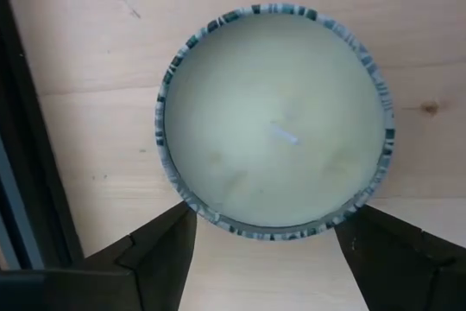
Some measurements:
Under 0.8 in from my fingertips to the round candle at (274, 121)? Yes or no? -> No.
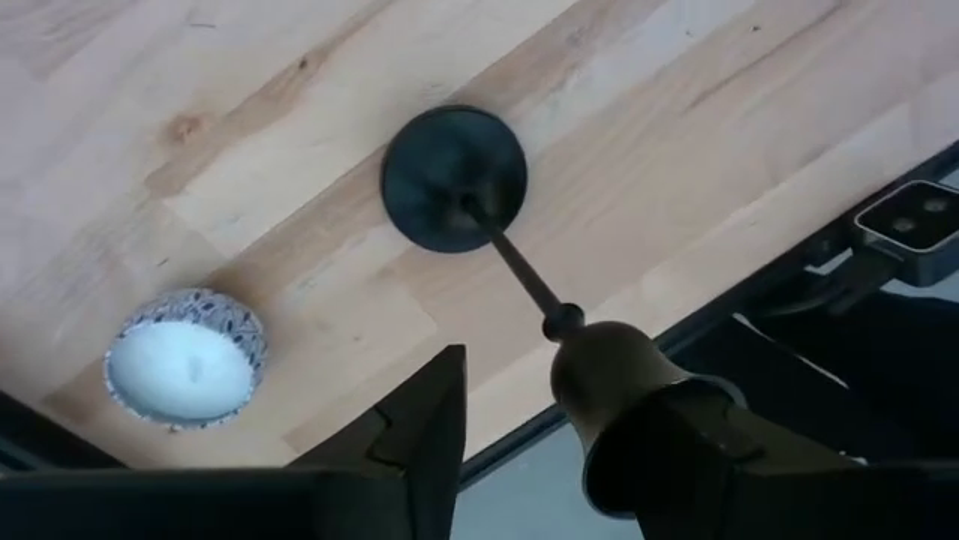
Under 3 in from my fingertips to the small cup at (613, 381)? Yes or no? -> Yes.
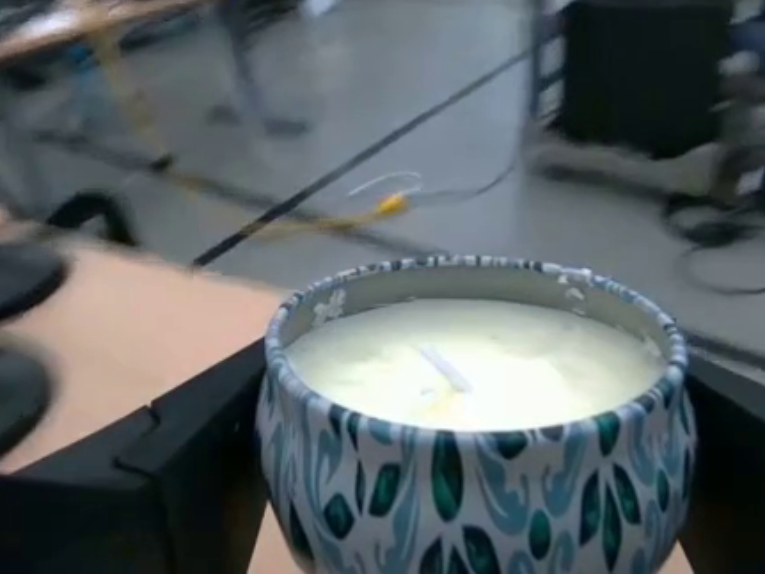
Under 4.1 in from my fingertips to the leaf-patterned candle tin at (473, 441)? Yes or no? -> Yes.
